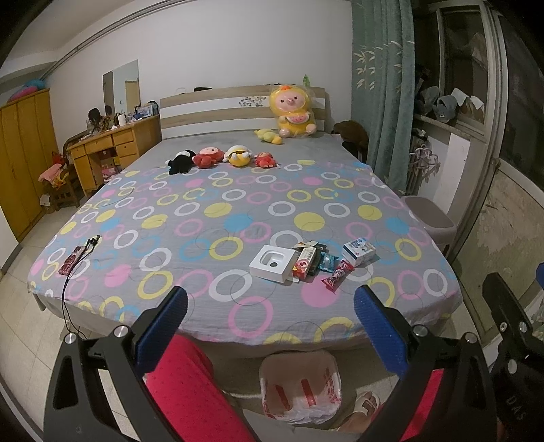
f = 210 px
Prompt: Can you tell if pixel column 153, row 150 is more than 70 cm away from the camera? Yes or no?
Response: Yes

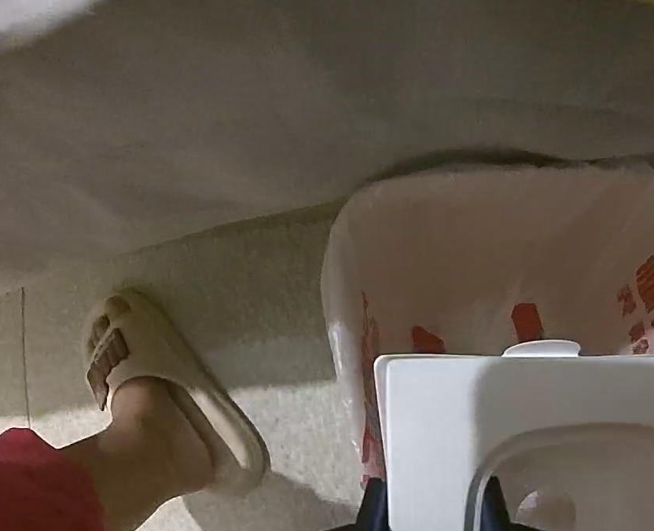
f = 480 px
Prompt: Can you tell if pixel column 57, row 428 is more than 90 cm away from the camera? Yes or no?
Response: No

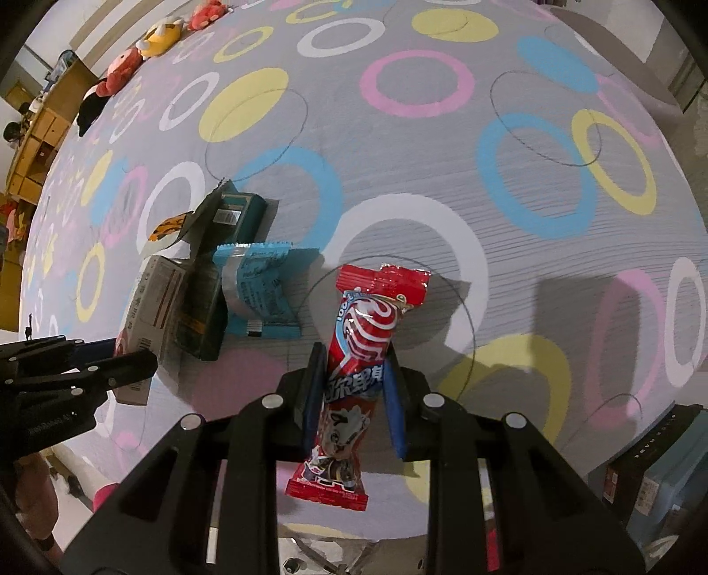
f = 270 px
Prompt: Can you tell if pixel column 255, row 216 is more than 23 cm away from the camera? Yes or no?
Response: No

